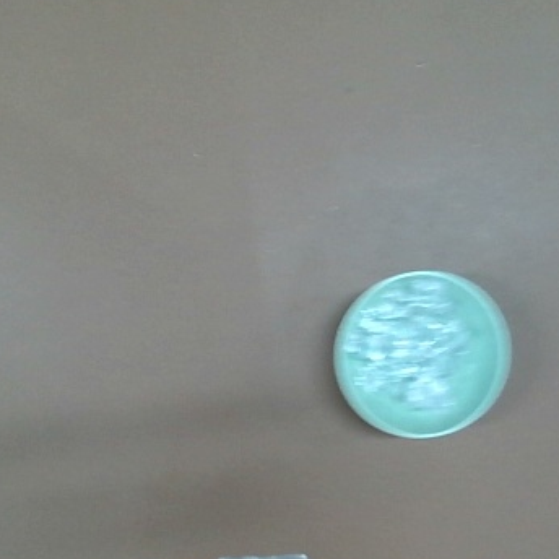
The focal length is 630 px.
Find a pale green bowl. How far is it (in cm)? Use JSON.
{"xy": [480, 384], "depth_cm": 52.5}
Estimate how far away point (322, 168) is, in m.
0.544
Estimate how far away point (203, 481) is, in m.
0.580
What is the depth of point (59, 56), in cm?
54.2
